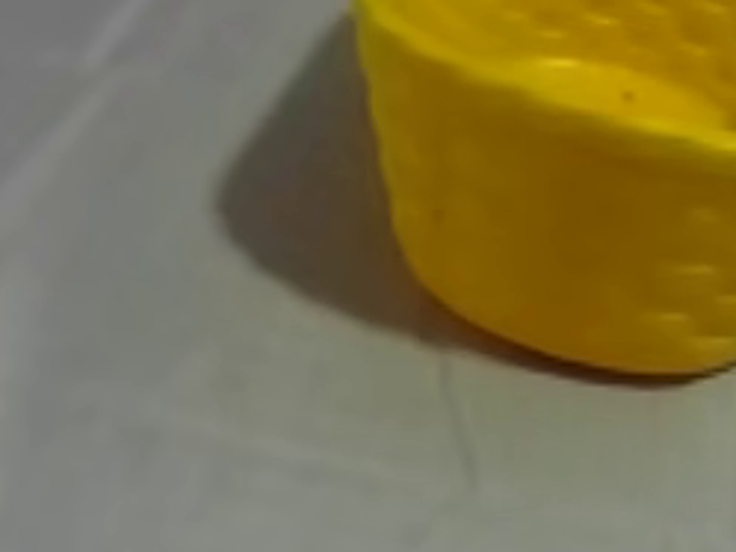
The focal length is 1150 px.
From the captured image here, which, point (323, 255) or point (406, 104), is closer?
point (406, 104)

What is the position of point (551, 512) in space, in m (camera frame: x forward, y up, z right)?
(0.345, -0.073, 0.056)

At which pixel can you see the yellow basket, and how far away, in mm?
(604, 246), 344 mm

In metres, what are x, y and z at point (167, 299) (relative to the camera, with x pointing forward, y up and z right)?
(0.400, -0.008, -0.071)

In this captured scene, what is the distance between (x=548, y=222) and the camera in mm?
344

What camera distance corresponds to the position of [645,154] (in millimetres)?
313

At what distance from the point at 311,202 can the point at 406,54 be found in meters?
0.128

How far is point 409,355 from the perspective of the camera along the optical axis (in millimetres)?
391

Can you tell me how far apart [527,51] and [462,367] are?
0.204 m

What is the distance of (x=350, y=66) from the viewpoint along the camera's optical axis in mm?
539

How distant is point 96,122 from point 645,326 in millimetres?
252

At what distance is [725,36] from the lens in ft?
1.680

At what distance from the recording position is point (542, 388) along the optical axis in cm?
38.6

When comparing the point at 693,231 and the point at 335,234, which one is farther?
the point at 335,234

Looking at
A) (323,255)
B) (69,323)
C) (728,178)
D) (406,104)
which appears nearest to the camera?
(728,178)

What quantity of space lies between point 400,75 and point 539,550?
14.8 cm

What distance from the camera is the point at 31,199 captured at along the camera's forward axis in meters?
0.437

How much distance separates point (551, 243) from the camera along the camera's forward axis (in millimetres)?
349
